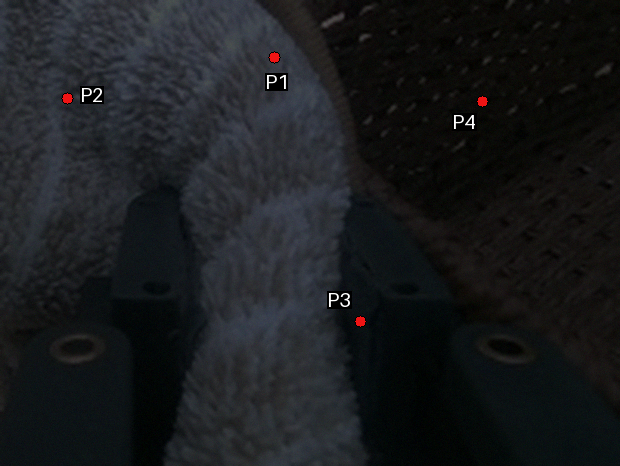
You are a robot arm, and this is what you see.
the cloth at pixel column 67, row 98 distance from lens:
9.3 centimeters
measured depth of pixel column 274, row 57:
9.7 centimeters
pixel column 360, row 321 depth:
8.4 centimeters
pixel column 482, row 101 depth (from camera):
28.6 centimeters
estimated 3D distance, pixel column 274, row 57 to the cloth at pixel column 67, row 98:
3.1 centimeters
